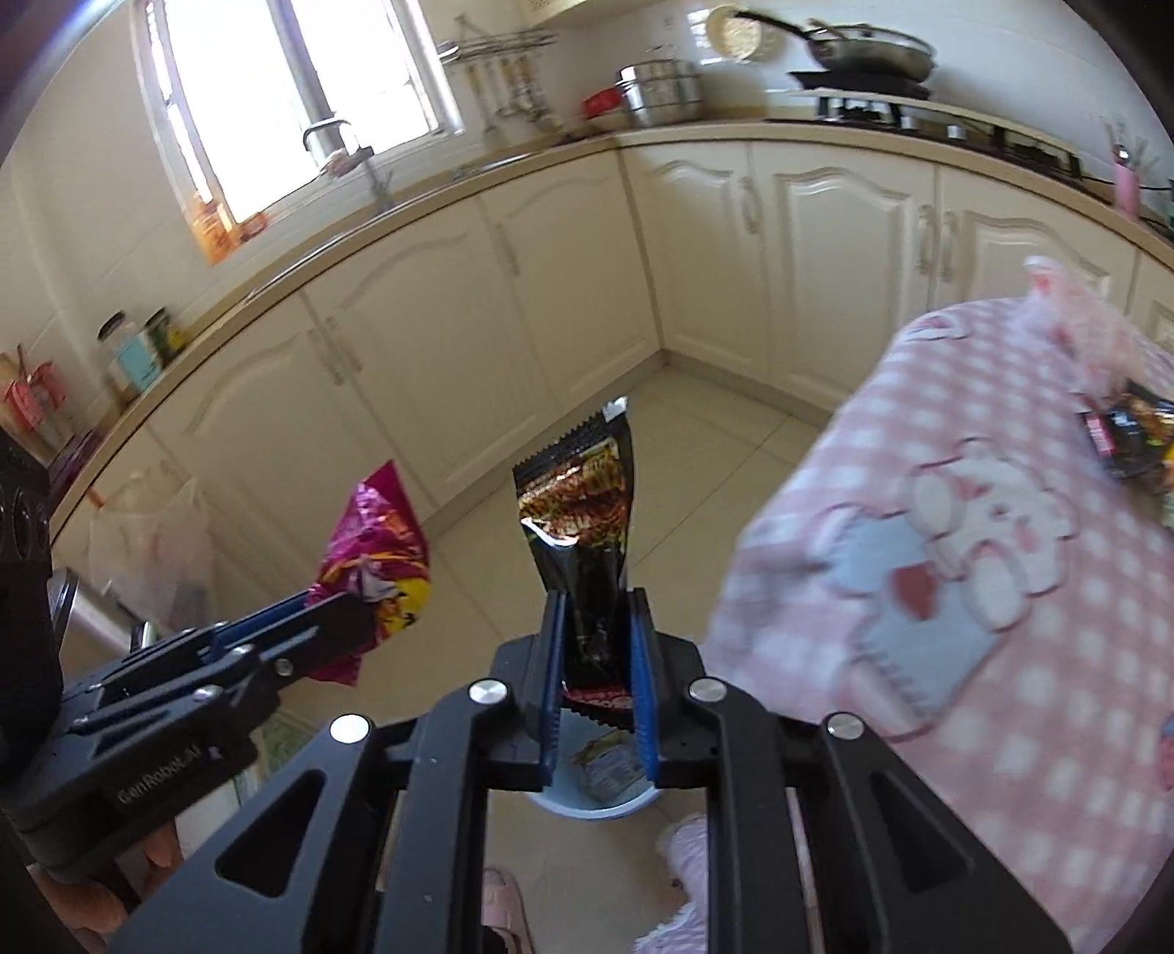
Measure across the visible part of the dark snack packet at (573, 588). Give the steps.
True span ≈ 8.1 cm
Endpoints: (573, 429), (573, 709)
Span in pixels = 709 - 429 = 280 px
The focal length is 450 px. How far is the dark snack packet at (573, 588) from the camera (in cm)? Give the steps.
Distance = focal length * true span / span in pixels = 450 * 8.1 / 280 = 13.0 cm
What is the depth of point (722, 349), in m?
1.23
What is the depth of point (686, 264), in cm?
110.8
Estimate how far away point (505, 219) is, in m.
0.89
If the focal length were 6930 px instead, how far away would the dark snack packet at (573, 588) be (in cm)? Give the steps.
Distance = focal length * true span / span in pixels = 6930 * 8.1 / 280 = 200.5 cm
